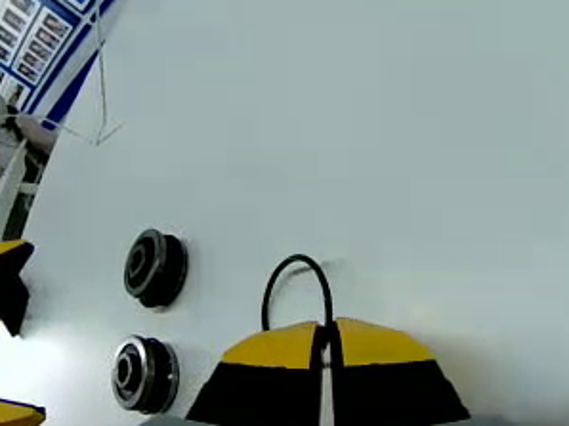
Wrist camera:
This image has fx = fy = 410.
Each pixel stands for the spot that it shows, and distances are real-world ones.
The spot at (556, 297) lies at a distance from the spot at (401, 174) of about 2.8 inches.
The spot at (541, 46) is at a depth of 4.5 inches.
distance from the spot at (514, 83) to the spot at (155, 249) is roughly 7.4 inches
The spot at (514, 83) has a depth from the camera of 4.7 inches.
